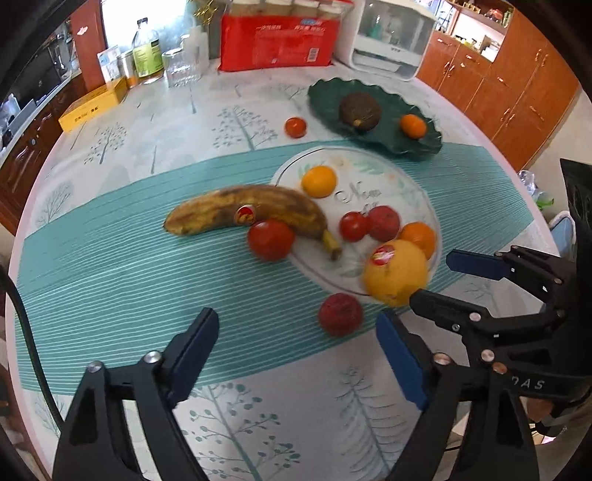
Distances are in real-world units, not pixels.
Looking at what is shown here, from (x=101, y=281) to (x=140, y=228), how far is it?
0.068 metres

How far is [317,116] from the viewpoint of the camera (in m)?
0.304

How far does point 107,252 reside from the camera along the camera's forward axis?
0.571ft

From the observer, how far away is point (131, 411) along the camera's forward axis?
0.115 meters

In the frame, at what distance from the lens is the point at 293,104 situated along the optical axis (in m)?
0.316

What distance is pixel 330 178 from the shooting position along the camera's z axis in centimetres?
21.1

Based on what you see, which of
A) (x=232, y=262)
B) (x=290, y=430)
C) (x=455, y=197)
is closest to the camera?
(x=290, y=430)

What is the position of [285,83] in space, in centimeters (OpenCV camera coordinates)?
(-1.7, -32.7, 35.8)

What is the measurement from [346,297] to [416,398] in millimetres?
104

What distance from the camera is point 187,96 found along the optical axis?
1.033 ft

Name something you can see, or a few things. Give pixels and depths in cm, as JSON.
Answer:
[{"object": "bench", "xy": [111, 281], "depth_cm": 16.2}, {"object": "small red fruit", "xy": [340, 313], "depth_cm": 15.2}]

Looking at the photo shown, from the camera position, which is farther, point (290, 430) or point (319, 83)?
point (319, 83)

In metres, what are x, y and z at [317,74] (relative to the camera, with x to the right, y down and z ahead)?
(0.052, -0.408, 0.407)

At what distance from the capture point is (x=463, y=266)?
0.490ft

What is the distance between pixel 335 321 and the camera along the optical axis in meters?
0.152

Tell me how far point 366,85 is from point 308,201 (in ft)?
1.203

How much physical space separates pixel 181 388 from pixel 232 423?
100 millimetres

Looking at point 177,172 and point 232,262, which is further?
point 177,172
